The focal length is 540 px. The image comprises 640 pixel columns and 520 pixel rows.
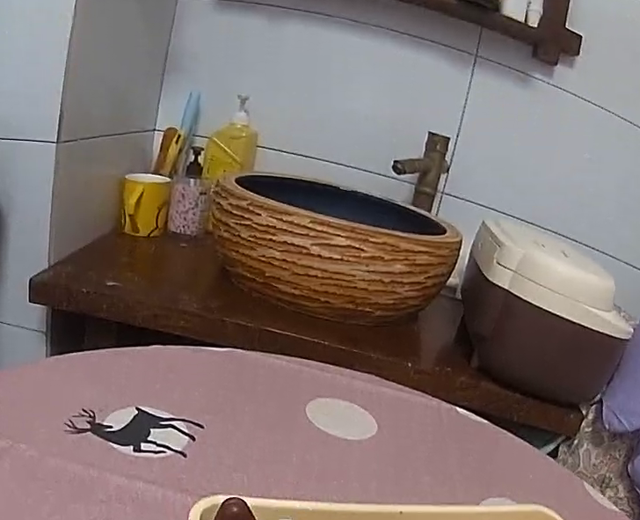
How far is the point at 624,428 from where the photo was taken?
2.052ft

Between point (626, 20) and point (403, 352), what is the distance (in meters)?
0.906

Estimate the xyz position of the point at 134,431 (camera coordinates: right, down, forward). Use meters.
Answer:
(-0.148, 0.134, 0.398)

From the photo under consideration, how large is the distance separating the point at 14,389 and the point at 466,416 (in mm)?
464

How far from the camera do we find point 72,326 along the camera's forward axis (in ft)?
2.434

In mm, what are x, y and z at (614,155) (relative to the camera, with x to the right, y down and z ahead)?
(629, -260, 1025)

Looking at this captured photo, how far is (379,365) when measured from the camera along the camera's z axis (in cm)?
65.8

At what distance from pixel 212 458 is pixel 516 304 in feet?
1.374

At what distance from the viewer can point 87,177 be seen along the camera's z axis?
0.793 m

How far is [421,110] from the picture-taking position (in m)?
1.032

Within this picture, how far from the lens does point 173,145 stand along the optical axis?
0.995 metres

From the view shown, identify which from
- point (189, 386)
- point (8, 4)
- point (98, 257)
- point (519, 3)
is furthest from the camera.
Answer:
point (519, 3)

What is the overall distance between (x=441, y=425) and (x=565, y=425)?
254mm

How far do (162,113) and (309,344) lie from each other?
63.6cm

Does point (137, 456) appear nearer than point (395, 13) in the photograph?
Yes

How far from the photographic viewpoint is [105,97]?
2.604 ft

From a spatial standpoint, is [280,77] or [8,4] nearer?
[8,4]

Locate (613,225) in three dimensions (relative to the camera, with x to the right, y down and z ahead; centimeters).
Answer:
(64.0, -11.3, 106.4)

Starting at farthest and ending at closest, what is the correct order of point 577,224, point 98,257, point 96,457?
point 577,224 > point 98,257 > point 96,457

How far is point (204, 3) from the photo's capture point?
3.248ft

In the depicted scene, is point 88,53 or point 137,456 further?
point 88,53

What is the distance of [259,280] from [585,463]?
533 mm

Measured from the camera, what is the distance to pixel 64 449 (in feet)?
1.160
